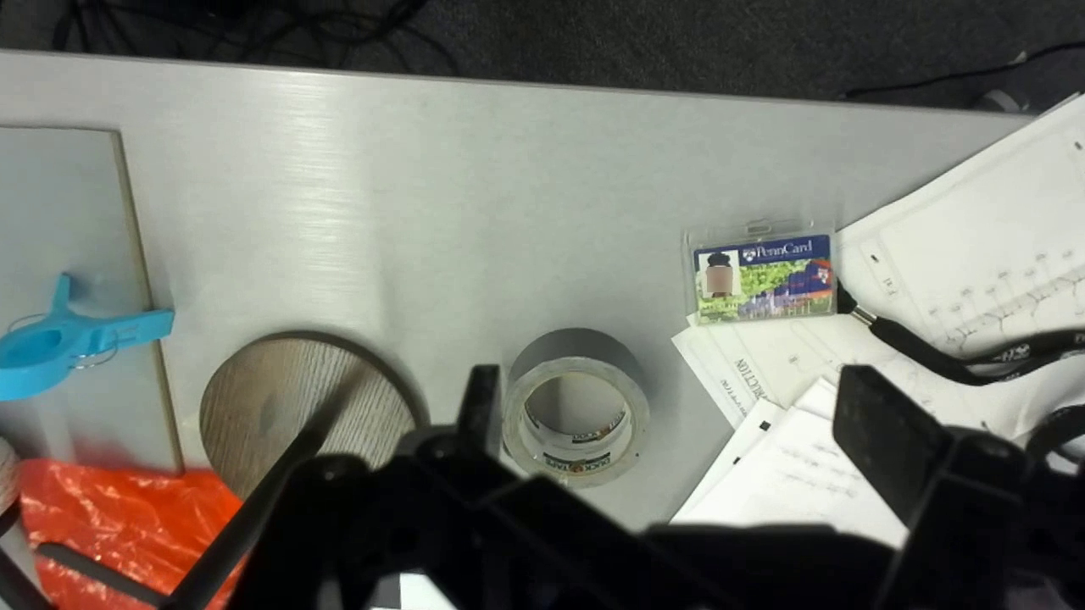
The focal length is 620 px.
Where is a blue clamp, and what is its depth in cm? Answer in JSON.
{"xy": [47, 348], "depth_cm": 39.3}
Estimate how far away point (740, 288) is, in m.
0.43
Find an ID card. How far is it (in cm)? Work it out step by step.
Pixel: (763, 280)
Edge pixels: (695, 284), (833, 273)
Apparent size = sqrt((833 - 695)^2 + (284 - 273)^2) = 138 px
True size: about 8.9 cm
Distance from the camera = focal length * true size / apparent size = 620 * 8.9 / 138 = 40.0 cm
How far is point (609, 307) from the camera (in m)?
0.45
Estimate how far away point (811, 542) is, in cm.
9.3
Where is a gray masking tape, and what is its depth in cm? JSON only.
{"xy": [559, 450], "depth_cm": 46.3}
